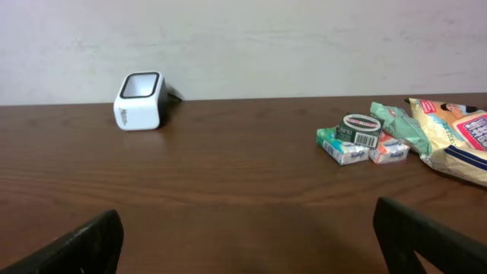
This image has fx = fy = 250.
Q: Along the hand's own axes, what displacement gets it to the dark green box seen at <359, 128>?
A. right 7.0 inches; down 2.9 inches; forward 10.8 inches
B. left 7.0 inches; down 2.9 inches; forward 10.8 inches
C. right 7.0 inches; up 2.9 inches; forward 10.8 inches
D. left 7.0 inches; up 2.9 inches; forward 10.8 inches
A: A. right 7.0 inches; down 2.9 inches; forward 10.8 inches
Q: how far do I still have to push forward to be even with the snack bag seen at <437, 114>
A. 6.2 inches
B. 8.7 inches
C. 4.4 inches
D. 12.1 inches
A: D. 12.1 inches
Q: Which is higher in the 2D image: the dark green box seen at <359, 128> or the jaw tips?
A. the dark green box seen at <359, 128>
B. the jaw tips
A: A. the dark green box seen at <359, 128>
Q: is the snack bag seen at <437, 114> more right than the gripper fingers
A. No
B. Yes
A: B. Yes
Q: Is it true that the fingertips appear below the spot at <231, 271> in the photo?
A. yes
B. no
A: B. no
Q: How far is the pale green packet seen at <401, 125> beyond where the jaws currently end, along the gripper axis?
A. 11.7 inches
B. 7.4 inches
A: A. 11.7 inches
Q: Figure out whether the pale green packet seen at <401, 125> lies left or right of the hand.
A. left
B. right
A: B. right
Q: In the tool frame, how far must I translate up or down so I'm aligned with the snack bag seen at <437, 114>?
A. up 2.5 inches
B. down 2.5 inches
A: B. down 2.5 inches
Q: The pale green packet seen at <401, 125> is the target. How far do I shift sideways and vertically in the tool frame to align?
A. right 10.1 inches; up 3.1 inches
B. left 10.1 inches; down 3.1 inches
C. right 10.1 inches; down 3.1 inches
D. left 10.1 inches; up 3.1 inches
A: C. right 10.1 inches; down 3.1 inches
